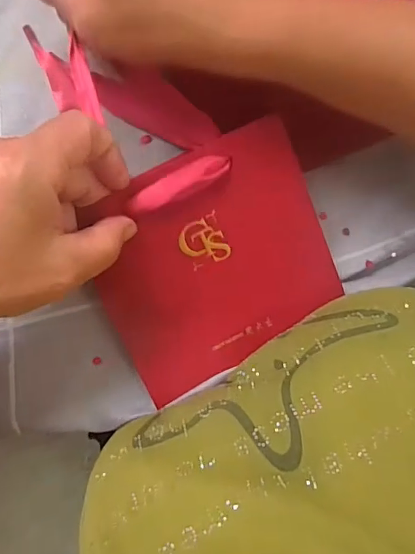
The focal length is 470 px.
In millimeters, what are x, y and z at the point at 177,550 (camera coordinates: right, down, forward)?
(-14, 127, 227)

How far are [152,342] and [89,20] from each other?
0.177 meters

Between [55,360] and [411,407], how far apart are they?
204 millimetres

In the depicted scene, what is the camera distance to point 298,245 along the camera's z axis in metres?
0.288

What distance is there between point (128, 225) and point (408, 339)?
15.1cm

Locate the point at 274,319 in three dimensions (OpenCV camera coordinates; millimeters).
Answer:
(43, 27, 302)

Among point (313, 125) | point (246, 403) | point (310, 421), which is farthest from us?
point (313, 125)

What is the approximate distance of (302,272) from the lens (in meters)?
0.294

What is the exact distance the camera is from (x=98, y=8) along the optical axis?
212 mm

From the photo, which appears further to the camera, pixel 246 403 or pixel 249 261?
pixel 249 261

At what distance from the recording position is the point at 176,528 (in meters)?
0.235

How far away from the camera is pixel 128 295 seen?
0.913ft

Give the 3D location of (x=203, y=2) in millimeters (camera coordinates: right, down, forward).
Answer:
(-2, -125, 209)

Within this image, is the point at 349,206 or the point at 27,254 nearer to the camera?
the point at 27,254

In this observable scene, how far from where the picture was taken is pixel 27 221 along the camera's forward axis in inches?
7.68

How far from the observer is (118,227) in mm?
239

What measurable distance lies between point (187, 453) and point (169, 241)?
0.380 feet

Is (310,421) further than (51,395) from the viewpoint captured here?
No

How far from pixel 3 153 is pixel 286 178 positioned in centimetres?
15.4

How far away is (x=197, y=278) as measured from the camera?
11.19 inches

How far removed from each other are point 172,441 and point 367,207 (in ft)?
0.621

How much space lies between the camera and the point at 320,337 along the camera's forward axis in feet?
0.844

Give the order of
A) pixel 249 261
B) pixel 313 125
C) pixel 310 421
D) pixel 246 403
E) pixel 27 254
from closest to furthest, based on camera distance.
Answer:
pixel 27 254 → pixel 310 421 → pixel 246 403 → pixel 249 261 → pixel 313 125
